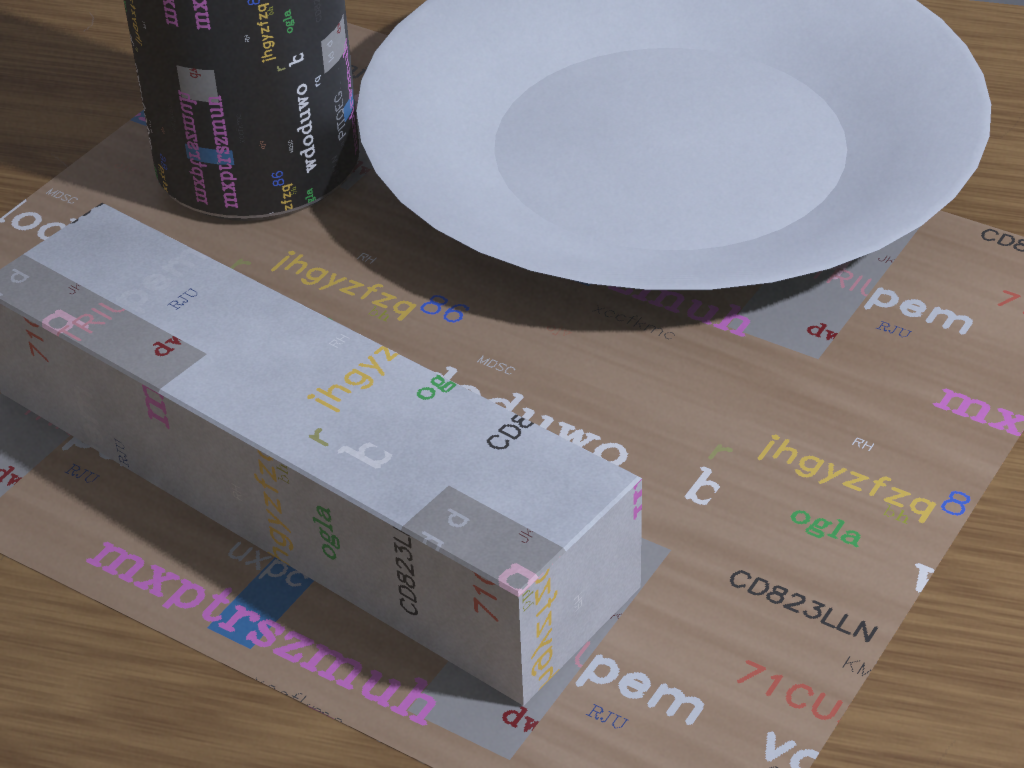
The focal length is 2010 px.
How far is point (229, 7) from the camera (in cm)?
57.4
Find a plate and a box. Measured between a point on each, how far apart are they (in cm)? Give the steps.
Plate: pixel (674, 132), depth ≈ 65.1 cm
Box: pixel (324, 448), depth ≈ 49.2 cm
Gap in the image plane ≈ 13.9 cm
Depth gap = 65.1 - 49.2 = 15.9 cm
Distance = √(gap in the image plane² + depth gap²) = √(13.9² + 15.9²) = 21.1 cm
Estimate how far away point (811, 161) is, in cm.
63.7
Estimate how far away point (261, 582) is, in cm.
51.4
